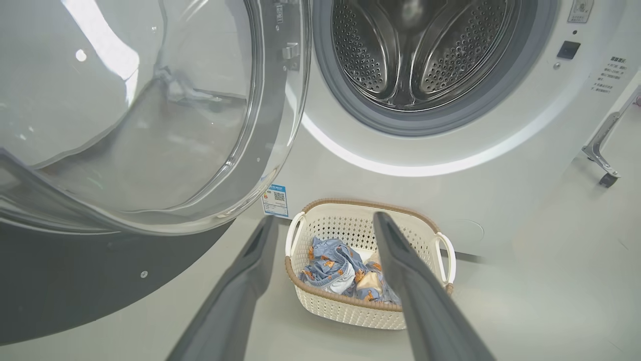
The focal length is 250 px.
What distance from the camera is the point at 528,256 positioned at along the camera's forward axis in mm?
626

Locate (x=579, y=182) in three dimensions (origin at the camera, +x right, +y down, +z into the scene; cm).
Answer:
(97.6, 3.7, 89.7)

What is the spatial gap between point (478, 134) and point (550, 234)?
52.3 cm

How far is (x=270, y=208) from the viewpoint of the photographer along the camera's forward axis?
63.8cm

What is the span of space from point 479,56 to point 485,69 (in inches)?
0.92

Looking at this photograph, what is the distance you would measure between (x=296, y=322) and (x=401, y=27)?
561 mm

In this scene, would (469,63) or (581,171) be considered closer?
(469,63)

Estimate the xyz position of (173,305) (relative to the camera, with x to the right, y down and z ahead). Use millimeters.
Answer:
(-296, 266, 486)

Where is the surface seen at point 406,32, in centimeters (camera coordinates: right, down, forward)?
(14.0, -22.9, 40.3)

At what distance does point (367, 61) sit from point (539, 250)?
679 mm

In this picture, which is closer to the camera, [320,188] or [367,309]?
[367,309]

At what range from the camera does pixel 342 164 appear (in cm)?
50.8

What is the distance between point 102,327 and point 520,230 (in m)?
1.02

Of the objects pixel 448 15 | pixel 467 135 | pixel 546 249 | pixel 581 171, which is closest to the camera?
pixel 448 15

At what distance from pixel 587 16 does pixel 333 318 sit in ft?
1.91

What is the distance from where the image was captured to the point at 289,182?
1.870 feet

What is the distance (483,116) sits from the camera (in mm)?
412

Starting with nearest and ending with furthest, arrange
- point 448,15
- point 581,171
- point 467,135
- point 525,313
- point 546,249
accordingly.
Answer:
1. point 448,15
2. point 467,135
3. point 525,313
4. point 546,249
5. point 581,171

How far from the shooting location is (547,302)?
52.8 cm

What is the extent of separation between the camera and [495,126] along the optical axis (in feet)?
1.36

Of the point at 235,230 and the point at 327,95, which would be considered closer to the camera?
the point at 327,95

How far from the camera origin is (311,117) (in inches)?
18.76

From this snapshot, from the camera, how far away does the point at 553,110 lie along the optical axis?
36.9 centimetres
